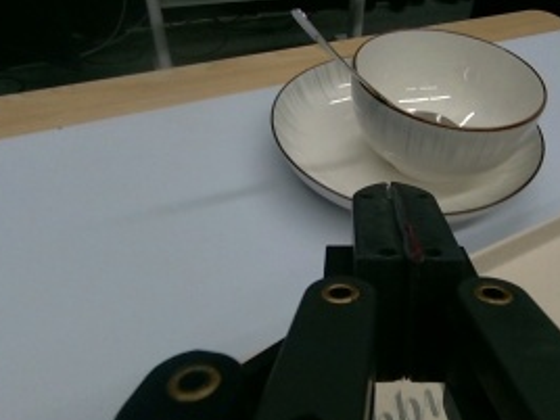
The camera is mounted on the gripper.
Measured across, the bowl at (448,74) comes to 10.7 centimeters.
The bowl at (448,74) lies at roughly 31.2 centimeters from the camera.
